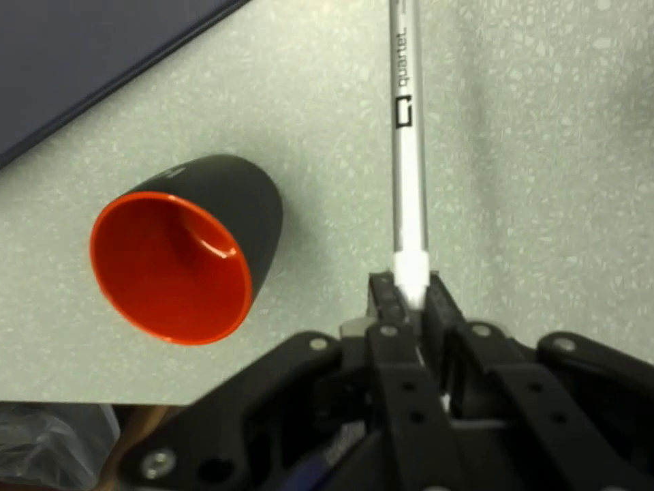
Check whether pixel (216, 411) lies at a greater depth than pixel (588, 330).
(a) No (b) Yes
(a)
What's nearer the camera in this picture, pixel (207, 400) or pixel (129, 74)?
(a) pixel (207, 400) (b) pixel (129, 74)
(a)
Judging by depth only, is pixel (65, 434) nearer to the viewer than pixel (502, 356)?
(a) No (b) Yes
(a)
